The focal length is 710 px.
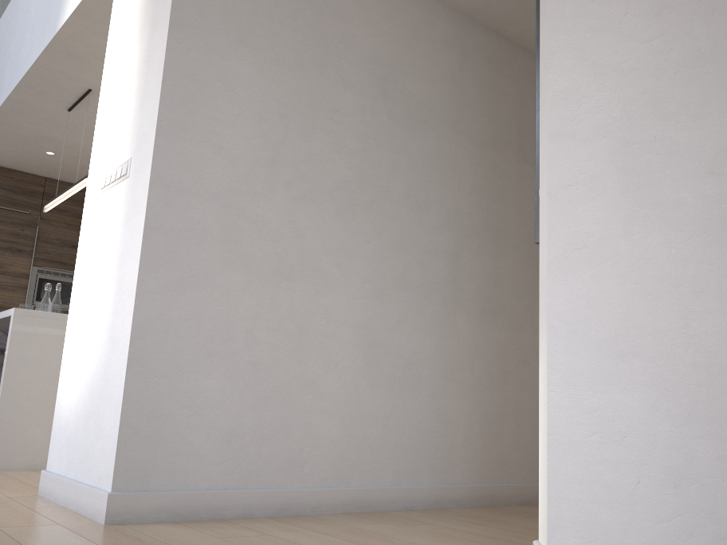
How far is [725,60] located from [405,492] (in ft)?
6.80

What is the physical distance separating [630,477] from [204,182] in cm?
176

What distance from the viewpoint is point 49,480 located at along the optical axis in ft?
9.13

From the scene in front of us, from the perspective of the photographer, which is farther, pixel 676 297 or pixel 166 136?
pixel 166 136

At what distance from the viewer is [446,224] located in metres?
3.46

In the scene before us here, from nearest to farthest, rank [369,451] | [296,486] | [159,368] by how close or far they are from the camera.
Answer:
[159,368]
[296,486]
[369,451]

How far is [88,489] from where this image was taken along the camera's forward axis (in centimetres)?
242

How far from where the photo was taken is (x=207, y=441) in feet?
8.33

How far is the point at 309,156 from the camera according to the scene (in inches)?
117

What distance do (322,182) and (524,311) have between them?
1.40 m

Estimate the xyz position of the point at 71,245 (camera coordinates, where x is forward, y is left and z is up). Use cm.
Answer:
(700, 291, 27)

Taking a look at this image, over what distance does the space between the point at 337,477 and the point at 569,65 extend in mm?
1809

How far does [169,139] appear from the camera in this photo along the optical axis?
2.58m

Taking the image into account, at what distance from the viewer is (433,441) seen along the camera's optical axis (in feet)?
10.6

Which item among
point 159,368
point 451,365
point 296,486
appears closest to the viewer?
point 159,368

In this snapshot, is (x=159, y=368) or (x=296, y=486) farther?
(x=296, y=486)

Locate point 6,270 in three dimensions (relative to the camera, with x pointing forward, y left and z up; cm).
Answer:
(660, 335, 2)

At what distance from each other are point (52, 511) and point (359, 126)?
6.46ft

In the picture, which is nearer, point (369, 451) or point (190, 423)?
point (190, 423)

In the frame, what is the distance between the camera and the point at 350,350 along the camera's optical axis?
9.81ft

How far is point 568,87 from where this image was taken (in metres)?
1.93

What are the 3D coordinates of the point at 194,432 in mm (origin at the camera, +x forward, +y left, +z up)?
(2511, 598, -567)

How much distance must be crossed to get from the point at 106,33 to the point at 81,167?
8.97 feet
